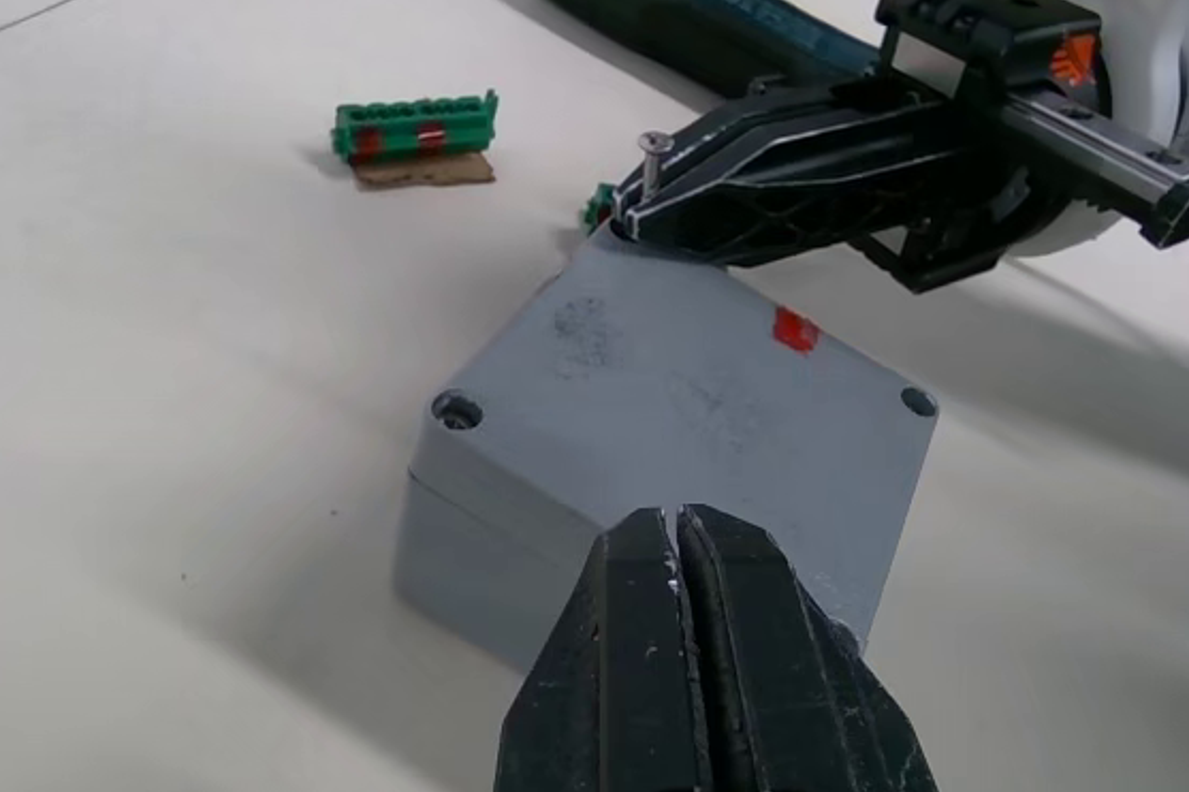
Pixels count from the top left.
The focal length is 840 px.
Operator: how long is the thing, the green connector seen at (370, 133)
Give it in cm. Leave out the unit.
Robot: 4.7
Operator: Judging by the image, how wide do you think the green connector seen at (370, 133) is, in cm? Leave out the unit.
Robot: 1.5
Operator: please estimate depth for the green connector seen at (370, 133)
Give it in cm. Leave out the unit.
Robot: 23.3
